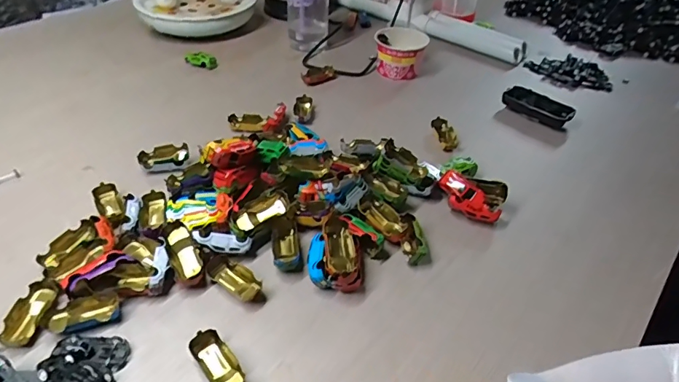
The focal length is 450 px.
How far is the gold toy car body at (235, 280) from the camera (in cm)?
47.4
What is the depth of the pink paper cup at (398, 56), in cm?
81.3
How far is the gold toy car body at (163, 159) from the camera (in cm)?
60.9
